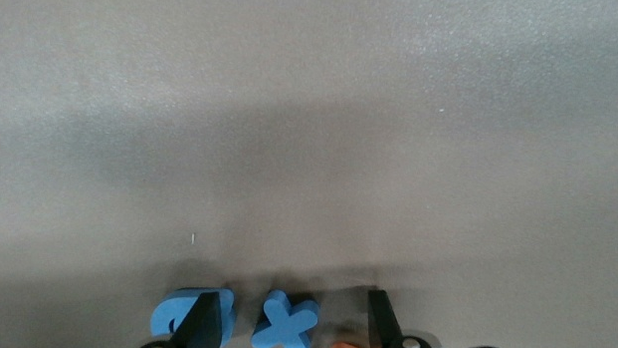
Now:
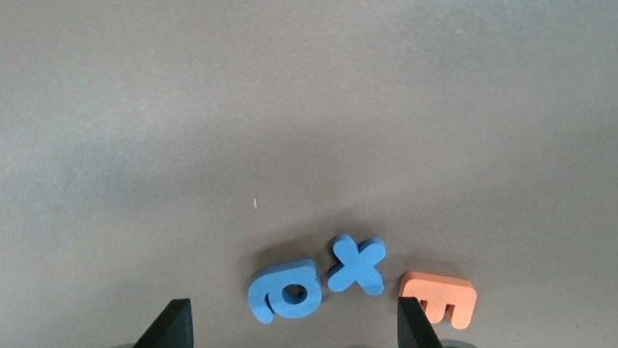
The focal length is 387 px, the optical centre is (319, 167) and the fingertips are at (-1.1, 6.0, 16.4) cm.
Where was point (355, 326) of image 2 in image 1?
out of view
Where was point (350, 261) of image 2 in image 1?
[279, 322]
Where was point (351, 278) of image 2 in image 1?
[277, 340]
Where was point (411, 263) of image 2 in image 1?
[342, 335]
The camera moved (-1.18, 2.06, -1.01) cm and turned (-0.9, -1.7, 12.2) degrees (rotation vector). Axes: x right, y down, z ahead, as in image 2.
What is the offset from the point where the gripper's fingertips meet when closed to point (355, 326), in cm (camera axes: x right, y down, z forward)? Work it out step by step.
In image 1: out of view, so can't triangulate
Estimated depth: about 17.9 cm
Right of the camera = (x - centre x) * depth / focal length = (355 - 319) * 17.9 / 387 = 1.7 cm
Down from the camera = (y - centre y) * depth / focal length = (326 - 167) * 17.9 / 387 = 7.4 cm
From the fingertips = (right, down, depth) - fingertips = (1.7, 7.4, 17.9) - (-1.1, 6.0, 16.4) = (2.8, 1.4, 1.5) cm
Would the fingertips close on that exact spot? maybe
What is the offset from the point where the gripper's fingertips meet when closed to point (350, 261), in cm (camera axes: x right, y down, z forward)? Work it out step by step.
In image 1: (279, 322)
Lens distortion: small
Corrected for the turn = (279, 322) rotated by (0.9, 1.7, -12.2) degrees = (323, 319)
Shift in y = 319 - 261 = 58 px
Pixels from centre = 319 - 167 = 152 px
Depth = (focal length * move down - pixels from centre * move ahead) / shift = (387 * 2.06 - 152 * (-1.01)) / 58 = (797.22 - (-153.52)) / 58 = 950.74 / 58 = 16.4 cm
Right of the camera = (x - centre x) * depth / focal length = (350 - 319) * 16.4 / 387 = 1.3 cm
Down from the camera = (y - centre y) * depth / focal length = (261 - 167) * 16.4 / 387 = 4.0 cm
From the fingertips = (right, down, depth) - fingertips = (1.3, 4.0, 16.4) - (-1.1, 6.0, 16.4) = (2.4, -2.0, 0.0) cm
Would the fingertips close on that exact spot? no
